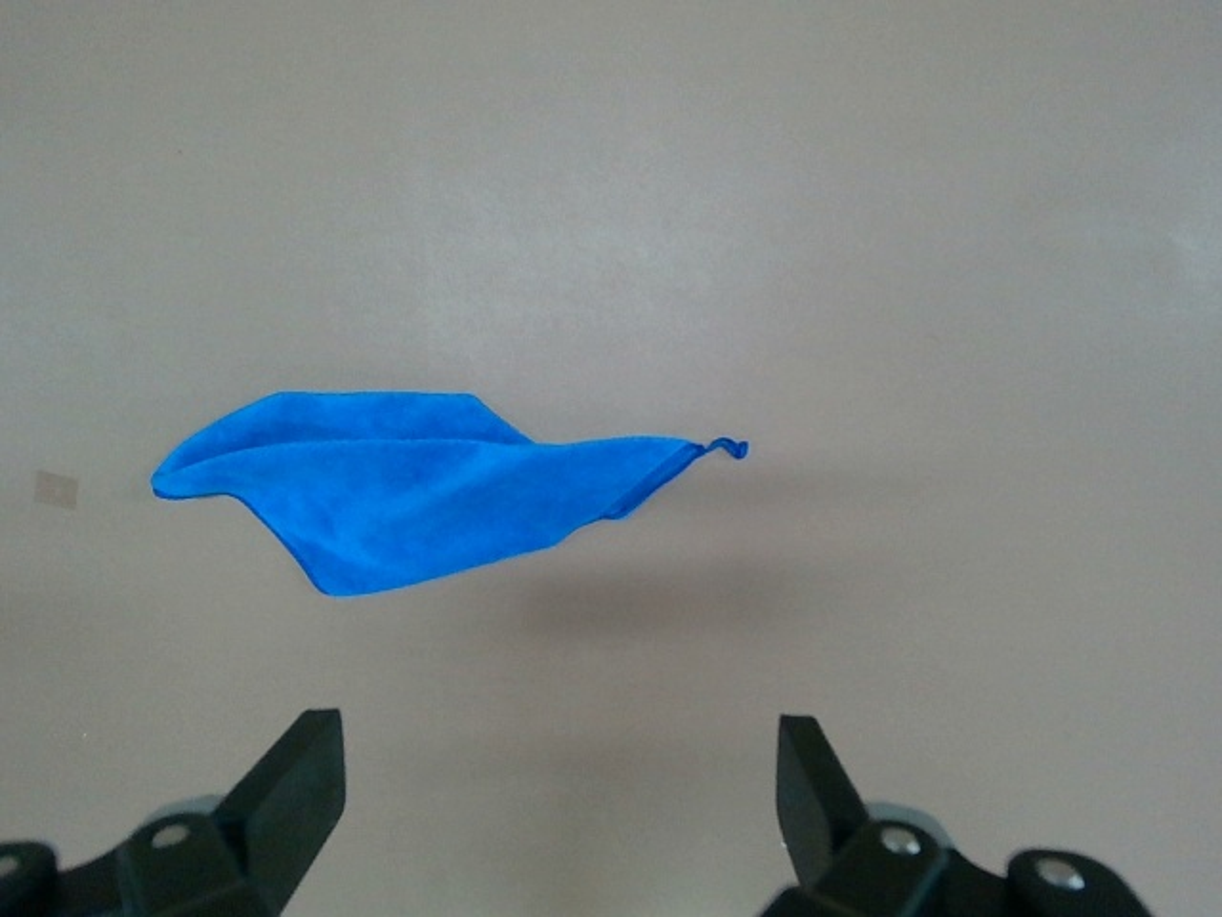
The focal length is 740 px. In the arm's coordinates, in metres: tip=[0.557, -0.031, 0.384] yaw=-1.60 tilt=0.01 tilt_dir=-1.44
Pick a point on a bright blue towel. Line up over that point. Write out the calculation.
Bright blue towel: at (388, 488)
Spot straight below the gripper: (590, 482)
Offset right in the picture ≈ -0.149 m
Offset up in the picture ≈ -0.001 m
Picture right, in the arm's axes = (cos(yaw), sin(yaw)) = (cos(-1.60), sin(-1.60)) = (-0.029, -1.000)
Picture up, in the arm's axes = (-sin(yaw), cos(yaw)) = (1.000, -0.029)
Move = offset right × picture right + offset up × picture up = -0.149 × (-0.029, -1.000) + (-0.001) × (1.000, -0.029) = (0.003, 0.149) m
New position = tip + move = (0.557, -0.031) + (0.003, 0.149) = (0.560, 0.118) m
Distance to move = √(0.003² + 0.149²) = 0.149 m
Lined up before moving (within 0.02 m)? 0.149 ≥ 0.02, so no
